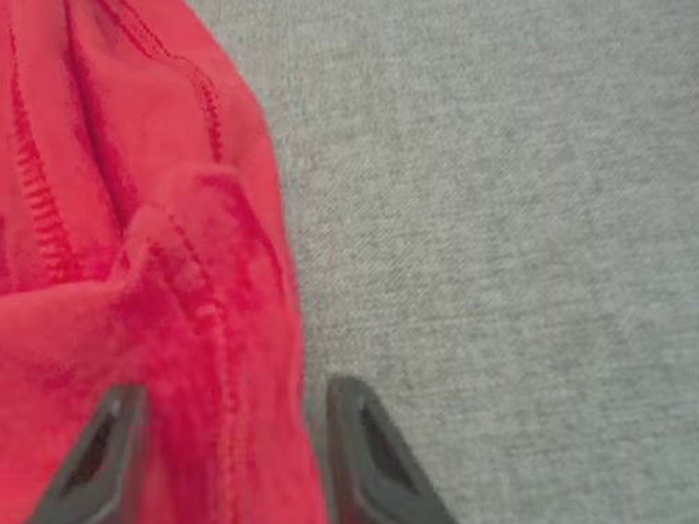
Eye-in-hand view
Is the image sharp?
No, it's rather soft and blurry
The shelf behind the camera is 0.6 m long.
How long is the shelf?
0.6 m
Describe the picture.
A red cloth item with stitched seams lies on a grey woven surface, with two dark gripper fingers at the bottom edge.
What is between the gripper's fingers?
Part of the red fabric
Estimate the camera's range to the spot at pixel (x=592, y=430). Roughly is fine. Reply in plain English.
The spot at pixel (x=592, y=430) lies at roughly 106 mm from the camera.
